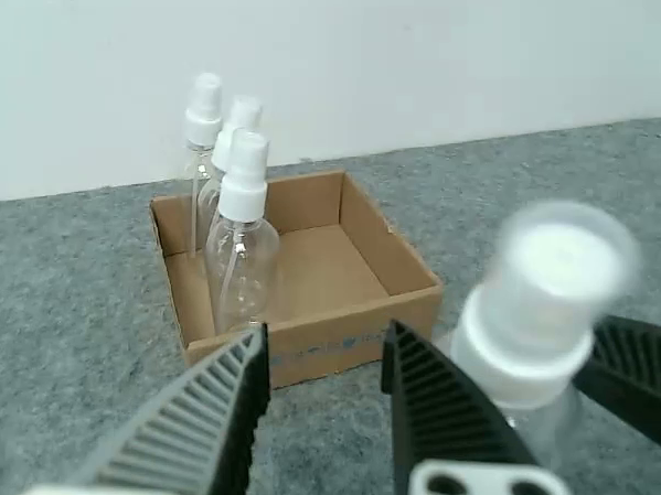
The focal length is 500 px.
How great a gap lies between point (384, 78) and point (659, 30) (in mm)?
363

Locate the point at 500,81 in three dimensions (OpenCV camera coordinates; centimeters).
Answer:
(19.1, -18.8, 56.9)

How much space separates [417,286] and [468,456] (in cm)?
25.5

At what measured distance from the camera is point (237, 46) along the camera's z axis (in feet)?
1.467

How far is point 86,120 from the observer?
438 mm

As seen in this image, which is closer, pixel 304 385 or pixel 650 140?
pixel 304 385

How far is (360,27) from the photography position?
0.476m

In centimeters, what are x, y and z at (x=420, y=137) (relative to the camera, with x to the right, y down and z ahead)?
(10.4, -12.7, 57.8)

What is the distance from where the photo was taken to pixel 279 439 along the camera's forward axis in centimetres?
27.6

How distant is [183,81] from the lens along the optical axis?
448 millimetres

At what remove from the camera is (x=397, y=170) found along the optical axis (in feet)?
1.766

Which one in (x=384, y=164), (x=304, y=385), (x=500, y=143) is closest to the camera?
(x=304, y=385)

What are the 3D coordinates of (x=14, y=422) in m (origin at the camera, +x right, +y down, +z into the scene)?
(-0.179, 0.099, 0.278)

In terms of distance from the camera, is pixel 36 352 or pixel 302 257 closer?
pixel 36 352

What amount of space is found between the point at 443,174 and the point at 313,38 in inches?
7.59

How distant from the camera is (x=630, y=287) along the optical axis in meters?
0.407

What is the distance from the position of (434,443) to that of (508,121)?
1.935 ft

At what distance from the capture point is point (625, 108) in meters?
0.667

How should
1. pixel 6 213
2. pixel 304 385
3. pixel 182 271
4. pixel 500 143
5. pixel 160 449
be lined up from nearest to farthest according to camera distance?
pixel 160 449 → pixel 304 385 → pixel 182 271 → pixel 6 213 → pixel 500 143

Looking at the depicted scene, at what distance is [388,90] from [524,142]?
0.198 meters

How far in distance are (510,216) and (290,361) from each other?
288 mm

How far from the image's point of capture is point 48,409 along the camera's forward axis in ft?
0.937

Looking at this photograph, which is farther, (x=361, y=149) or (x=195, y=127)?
(x=361, y=149)
